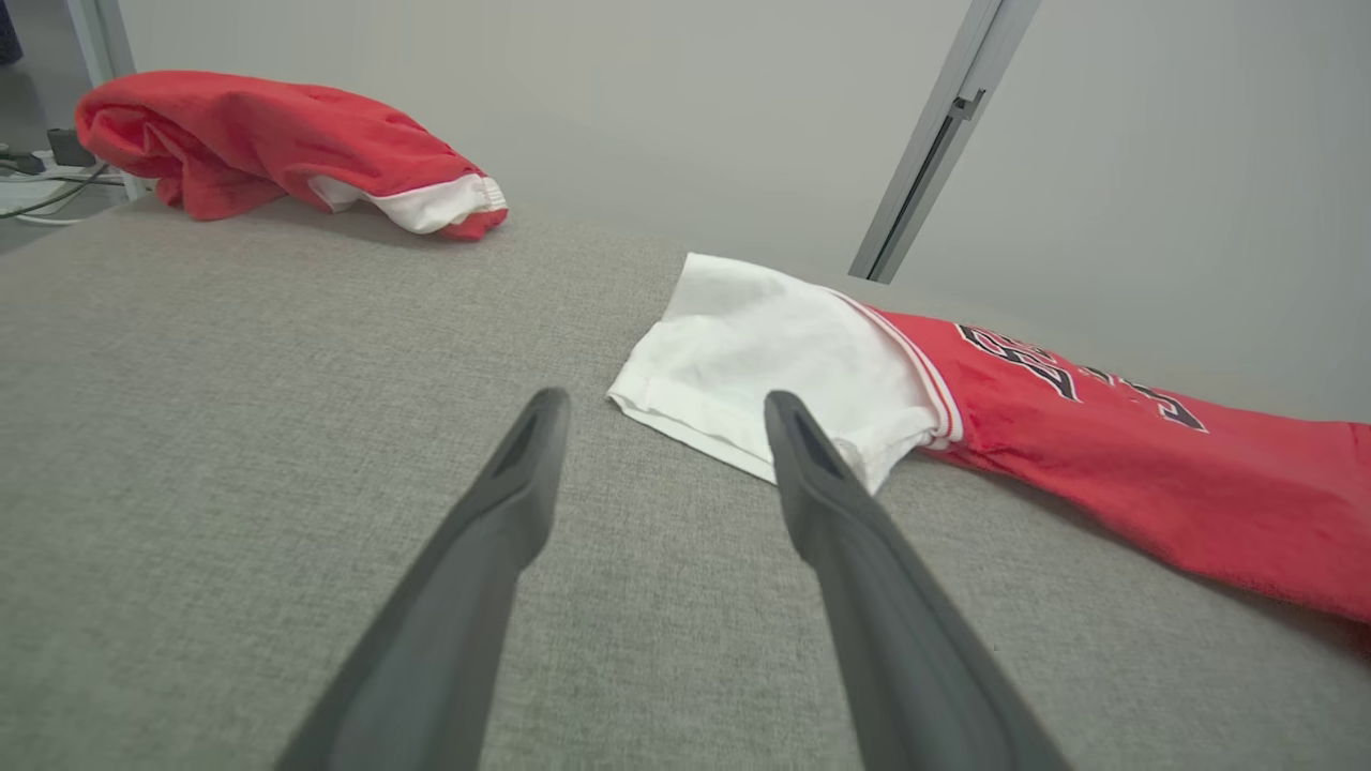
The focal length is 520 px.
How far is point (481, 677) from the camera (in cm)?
6.5
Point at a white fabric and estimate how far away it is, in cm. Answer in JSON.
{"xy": [758, 333], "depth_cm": 23.6}
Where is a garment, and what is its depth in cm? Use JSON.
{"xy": [240, 140], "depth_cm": 26.7}
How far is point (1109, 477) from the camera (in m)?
0.224
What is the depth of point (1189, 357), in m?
0.773
